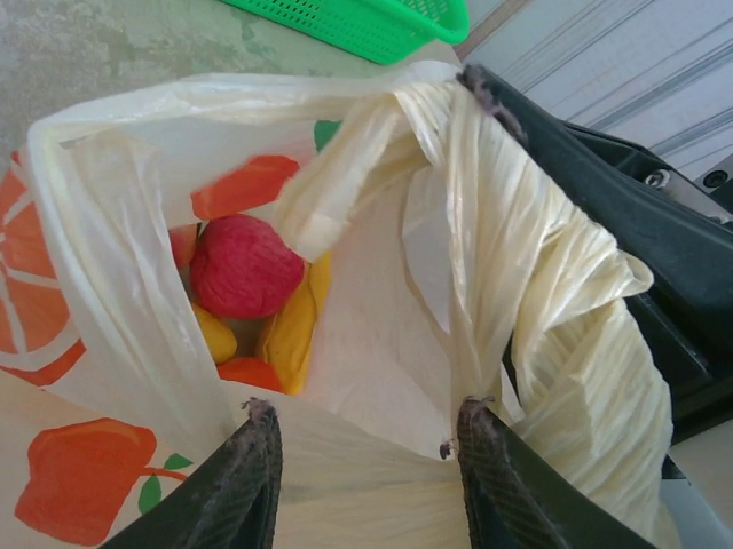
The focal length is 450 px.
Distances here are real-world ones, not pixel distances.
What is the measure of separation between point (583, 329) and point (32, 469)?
0.868 ft

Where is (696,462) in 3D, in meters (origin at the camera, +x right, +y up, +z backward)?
(0.079, -0.045, -0.105)

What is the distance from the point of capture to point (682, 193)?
0.117 metres

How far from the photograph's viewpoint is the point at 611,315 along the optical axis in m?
0.087

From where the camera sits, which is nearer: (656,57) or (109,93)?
(109,93)

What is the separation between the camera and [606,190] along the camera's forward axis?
0.268 ft

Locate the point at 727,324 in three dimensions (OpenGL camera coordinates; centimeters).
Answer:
(7.3, -1.1, -8.8)

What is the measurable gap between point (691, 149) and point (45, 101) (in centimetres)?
72.6

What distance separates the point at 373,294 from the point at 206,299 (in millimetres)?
177

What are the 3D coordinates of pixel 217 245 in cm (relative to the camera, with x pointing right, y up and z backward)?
(-8.7, 1.6, -26.9)

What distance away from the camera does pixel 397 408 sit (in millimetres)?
387

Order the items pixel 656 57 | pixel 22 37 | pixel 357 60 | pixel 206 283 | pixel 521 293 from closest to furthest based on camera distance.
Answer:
pixel 521 293 → pixel 206 283 → pixel 22 37 → pixel 357 60 → pixel 656 57

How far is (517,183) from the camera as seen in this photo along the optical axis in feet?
0.262

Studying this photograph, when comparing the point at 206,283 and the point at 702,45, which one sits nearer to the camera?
the point at 206,283

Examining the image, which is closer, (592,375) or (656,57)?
(592,375)

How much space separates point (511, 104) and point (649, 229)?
0.117 feet

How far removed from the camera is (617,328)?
89 mm

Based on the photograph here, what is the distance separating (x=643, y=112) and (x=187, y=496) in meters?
0.739

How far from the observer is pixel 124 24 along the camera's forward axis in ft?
1.140

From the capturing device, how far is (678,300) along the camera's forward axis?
88 millimetres

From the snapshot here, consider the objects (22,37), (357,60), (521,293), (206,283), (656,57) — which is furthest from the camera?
(656,57)

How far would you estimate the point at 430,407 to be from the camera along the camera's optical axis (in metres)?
0.410

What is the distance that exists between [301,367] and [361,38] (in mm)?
367
